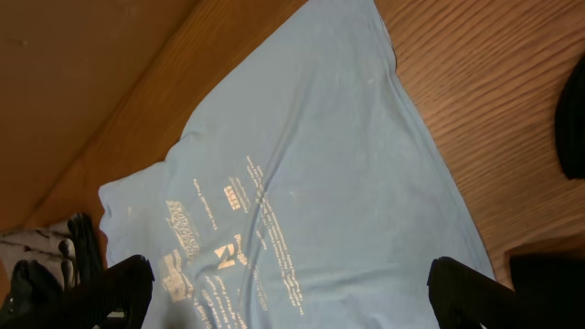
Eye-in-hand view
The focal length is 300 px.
In the direction the gripper is pointing, how far off is the light blue T-shirt near column 295, row 214? Measure in centimetres. Tell me briefly. Answer: 29.5 cm or so.
How far do I need to slide sideways to line up with the light blue T-shirt near column 295, row 214? Measure in centimetres. Tell me briefly. Answer: 0.6 cm to the right, more or less.
